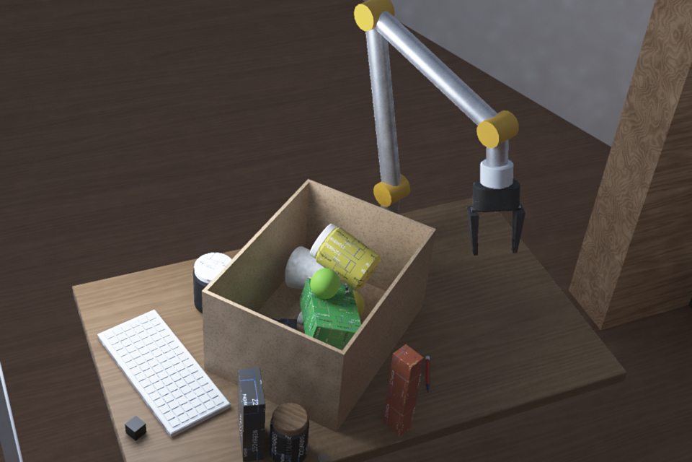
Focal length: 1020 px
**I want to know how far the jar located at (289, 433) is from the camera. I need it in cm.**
181 cm

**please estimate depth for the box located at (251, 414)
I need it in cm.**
179 cm

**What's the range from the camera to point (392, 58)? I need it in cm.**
478 cm

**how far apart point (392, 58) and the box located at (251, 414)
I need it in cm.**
322 cm

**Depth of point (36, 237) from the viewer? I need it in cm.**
368 cm

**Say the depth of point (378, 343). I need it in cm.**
198 cm

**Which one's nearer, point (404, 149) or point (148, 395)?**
Point (148, 395)

